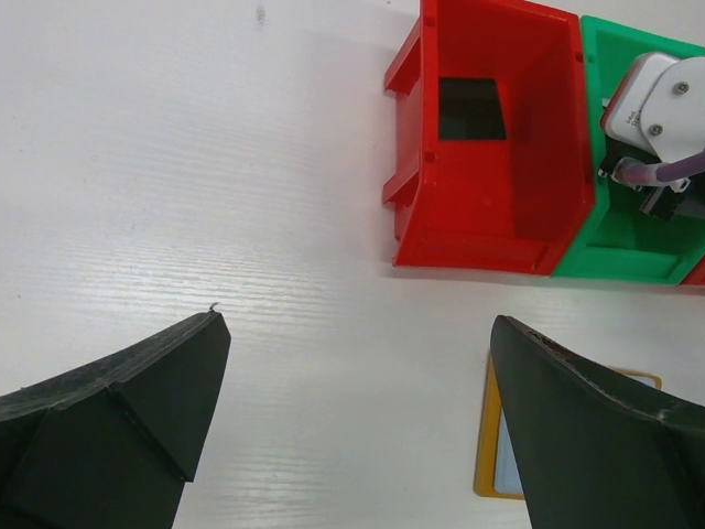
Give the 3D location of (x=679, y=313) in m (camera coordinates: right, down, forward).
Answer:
(0.284, 0.043, 0.400)

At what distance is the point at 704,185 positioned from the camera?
0.260 metres

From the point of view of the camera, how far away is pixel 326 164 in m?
0.341

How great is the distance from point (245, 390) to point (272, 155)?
0.157 m

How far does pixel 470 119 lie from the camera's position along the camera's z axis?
0.376 m

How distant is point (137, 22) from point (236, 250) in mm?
168

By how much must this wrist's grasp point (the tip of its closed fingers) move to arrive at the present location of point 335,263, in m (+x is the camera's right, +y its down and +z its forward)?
(-0.013, -0.019, 0.180)

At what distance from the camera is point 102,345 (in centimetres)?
28.5

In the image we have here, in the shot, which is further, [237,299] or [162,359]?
[237,299]

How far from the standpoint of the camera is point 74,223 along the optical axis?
29.2 centimetres

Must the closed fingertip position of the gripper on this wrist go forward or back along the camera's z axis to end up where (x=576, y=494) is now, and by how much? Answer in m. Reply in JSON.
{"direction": "back", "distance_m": 0.065}

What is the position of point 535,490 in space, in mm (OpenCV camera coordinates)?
(42, 51, 105)

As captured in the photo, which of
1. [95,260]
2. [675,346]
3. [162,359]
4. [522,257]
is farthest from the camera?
[675,346]

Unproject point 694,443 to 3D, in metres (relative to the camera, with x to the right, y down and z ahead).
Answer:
(0.039, 0.021, 0.052)

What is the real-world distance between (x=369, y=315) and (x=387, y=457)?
0.095 meters

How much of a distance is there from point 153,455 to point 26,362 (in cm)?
22.1

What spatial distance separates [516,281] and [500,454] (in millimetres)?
127

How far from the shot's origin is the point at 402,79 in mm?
329

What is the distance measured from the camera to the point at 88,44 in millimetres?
314

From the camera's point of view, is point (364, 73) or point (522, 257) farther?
point (364, 73)

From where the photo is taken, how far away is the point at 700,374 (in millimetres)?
395

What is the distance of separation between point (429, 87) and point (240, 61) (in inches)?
5.53

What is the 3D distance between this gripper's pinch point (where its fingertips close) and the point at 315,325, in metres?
0.172

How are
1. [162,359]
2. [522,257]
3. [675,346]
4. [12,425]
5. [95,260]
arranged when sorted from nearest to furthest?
[12,425] → [162,359] → [95,260] → [522,257] → [675,346]

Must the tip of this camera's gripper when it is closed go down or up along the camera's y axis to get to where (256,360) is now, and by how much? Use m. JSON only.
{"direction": "down", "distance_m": 0.043}

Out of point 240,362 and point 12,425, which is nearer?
point 12,425

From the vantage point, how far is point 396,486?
314 millimetres
